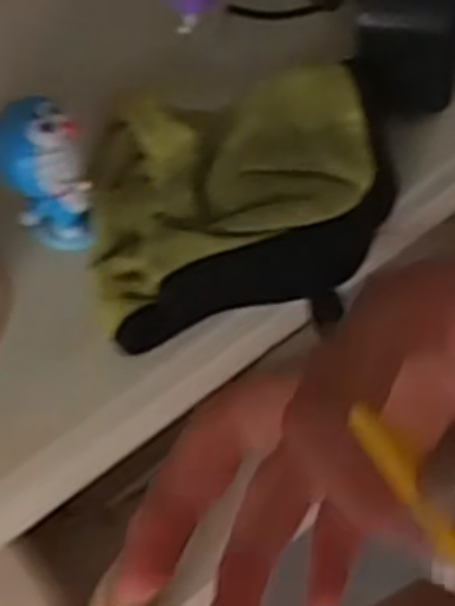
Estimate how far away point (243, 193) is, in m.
0.40
